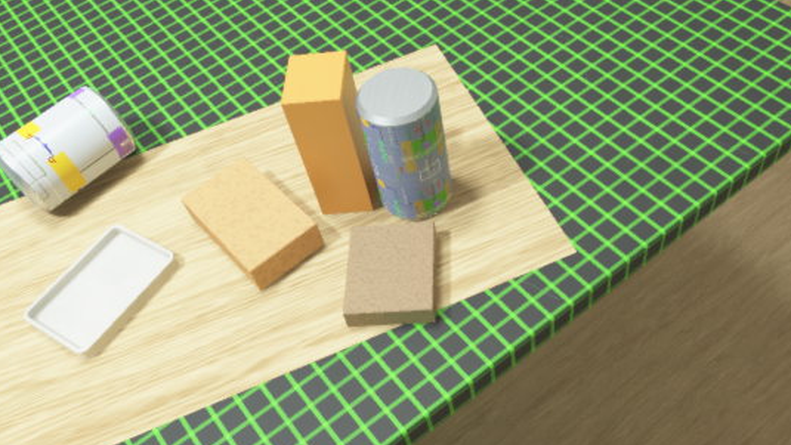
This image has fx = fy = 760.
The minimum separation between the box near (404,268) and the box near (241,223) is 1.1 inches.
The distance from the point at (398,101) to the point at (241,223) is 7.1 inches.
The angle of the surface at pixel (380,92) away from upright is 90°.
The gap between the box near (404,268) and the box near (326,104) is 1.3 inches.
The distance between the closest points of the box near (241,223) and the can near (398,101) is 2.5 inches.
